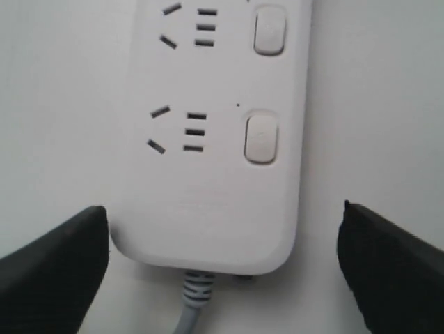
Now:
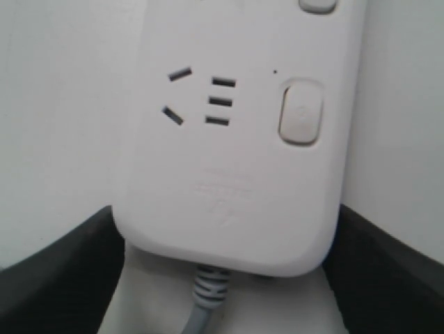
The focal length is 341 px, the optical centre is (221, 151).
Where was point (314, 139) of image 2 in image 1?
[273, 158]
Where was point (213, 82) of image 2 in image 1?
[188, 116]
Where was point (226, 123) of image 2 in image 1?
[201, 149]
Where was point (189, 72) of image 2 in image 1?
[168, 109]
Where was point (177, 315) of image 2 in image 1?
[171, 318]
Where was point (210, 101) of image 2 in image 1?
[186, 132]
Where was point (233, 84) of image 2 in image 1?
[204, 117]
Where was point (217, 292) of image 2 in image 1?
[203, 293]
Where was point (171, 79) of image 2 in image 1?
[153, 116]
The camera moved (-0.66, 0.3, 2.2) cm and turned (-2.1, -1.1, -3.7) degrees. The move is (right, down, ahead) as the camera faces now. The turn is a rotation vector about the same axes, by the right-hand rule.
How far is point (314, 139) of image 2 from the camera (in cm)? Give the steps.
In image 1: (273, 158)
Lens distortion: small
With the camera's turn undone = (273, 158) rotated by (2.1, 1.1, 3.7) degrees = (280, 149)
Shift in x = 280 - 314 = -34 px
Pixels from centre = 280 - 221 = 59 px
Depth = (focal length * move right - pixels from centre * move ahead) / shift = (341 * (-0.66) - 59 * 2.2) / (-34) = (-225.06 - 129.8) / (-34) = -354.86 / (-34) = 10.4 cm
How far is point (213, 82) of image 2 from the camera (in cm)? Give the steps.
In image 1: (188, 116)
Lens distortion: small
With the camera's turn undone = (188, 116) rotated by (2.1, 1.1, 3.7) degrees = (197, 102)
Shift in y = 102 - 82 = 20 px
Pixels from centre = 102 - 151 = -49 px
Depth = (focal length * move down - pixels from centre * move ahead) / shift = (341 * 0.3 - (-49) * 2.2) / 20 = (102.3 - (-107.8)) / 20 = 210.1 / 20 = 10.5 cm
